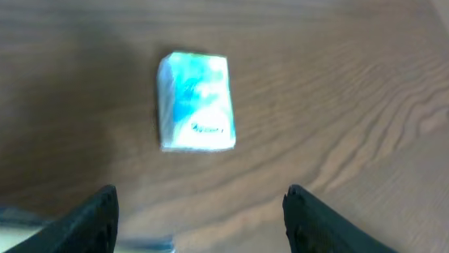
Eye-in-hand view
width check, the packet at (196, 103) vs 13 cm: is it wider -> No.
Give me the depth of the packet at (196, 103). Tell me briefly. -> The distance between the lens and the packet at (196, 103) is 18.5 cm.
